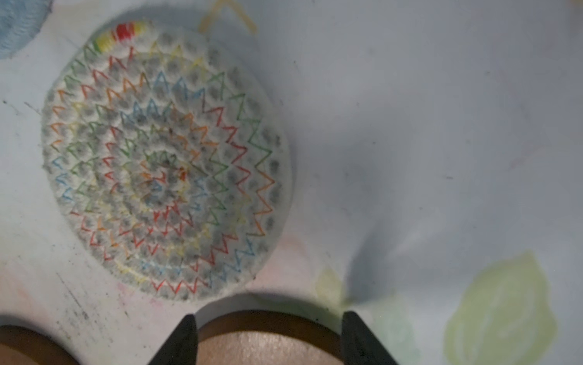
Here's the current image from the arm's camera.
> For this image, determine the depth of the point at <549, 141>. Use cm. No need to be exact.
8 cm
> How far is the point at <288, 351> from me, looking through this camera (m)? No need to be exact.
0.11 m
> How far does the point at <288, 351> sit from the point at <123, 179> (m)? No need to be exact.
0.09 m
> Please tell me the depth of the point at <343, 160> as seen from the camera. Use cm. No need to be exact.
9 cm
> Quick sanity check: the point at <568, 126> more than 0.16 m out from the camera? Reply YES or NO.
NO
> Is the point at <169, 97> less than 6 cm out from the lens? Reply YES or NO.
NO
